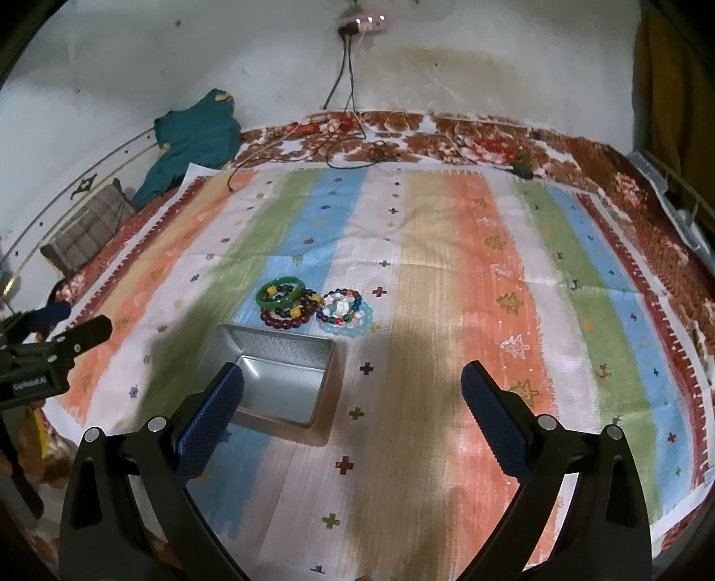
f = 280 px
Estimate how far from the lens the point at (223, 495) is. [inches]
Roughly 7.8 in.
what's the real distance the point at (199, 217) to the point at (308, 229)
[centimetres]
The distance is about 33.1 cm.
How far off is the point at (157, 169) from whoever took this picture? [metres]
Approximately 0.738 m.
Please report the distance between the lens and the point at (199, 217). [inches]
Around 23.8 in.
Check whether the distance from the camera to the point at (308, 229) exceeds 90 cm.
no
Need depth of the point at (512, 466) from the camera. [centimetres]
Estimated at 6.1 cm.
